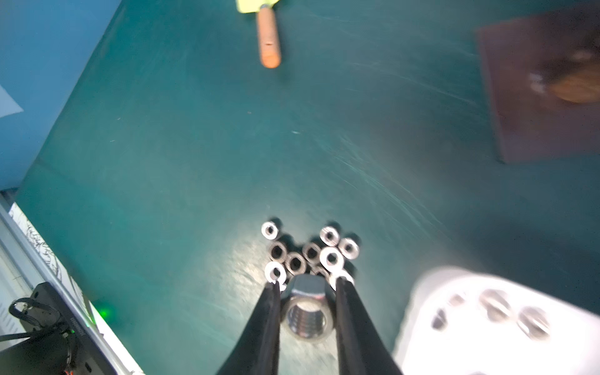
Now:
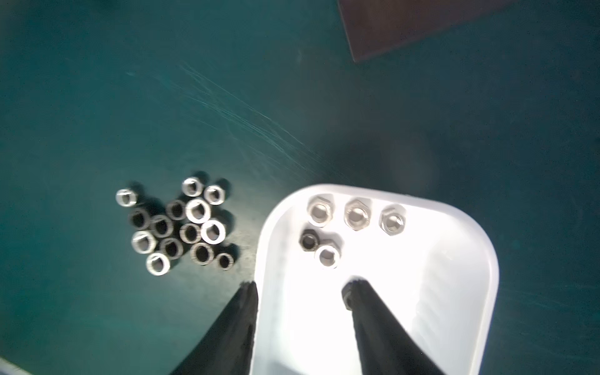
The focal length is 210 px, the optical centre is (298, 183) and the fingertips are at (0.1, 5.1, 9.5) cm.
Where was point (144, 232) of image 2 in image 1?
[277, 263]
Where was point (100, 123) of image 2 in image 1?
[260, 166]
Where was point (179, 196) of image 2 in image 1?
[312, 239]
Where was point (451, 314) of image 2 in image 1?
out of view
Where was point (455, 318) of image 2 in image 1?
out of view
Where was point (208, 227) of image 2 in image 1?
[338, 276]
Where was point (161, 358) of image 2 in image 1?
out of view
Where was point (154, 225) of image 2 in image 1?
[289, 261]
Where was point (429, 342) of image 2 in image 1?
out of view
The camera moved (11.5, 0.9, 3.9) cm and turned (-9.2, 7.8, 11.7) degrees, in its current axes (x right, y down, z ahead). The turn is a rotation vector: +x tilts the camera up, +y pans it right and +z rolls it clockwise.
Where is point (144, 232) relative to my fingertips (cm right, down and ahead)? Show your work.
In image 1: (277, 263)
Lens distortion: small
Corrected for the turn = (277, 263) rotated by (9.2, -7.8, -11.7) degrees = (262, 233)
Parallax in x = 262 - 144 = 118 px
Pixels from centre = 262 - 298 = -36 px
Depth = (focal length * move right - pixels from centre * move ahead) / parallax = (210 * 11.5 - (-36) * 3.9) / 118 = (2415 - (-140.4)) / 118 = 2555.4 / 118 = 21.7 cm
Right of the camera: about -16.0 cm
Down from the camera: about 4.7 cm
From the fingertips = (right, down, depth) - fingertips = (-16.0, 4.7, 21.7) - (0.1, 5.1, 9.5) = (-16.1, -0.4, 12.2) cm
If I closed now, would that point be between the fingertips? no
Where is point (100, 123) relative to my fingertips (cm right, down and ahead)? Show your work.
In image 1: (260, 166)
Lens distortion: small
Corrected for the turn = (260, 166) rotated by (9.2, -7.8, -11.7) degrees = (222, 142)
Parallax in x = 222 - 100 = 122 px
Pixels from centre = 222 - 298 = -76 px
Depth = (focal length * move right - pixels from centre * move ahead) / parallax = (210 * 11.5 - (-76) * 3.9) / 122 = (2415 - (-296.4)) / 122 = 2711.4 / 122 = 22.2 cm
Right of the camera: about -20.9 cm
Down from the camera: about -5.9 cm
From the fingertips = (right, down, depth) - fingertips = (-20.9, -5.9, 22.2) - (0.1, 5.1, 9.5) = (-21.0, -11.0, 12.7) cm
If I closed now, would that point be between the fingertips? no
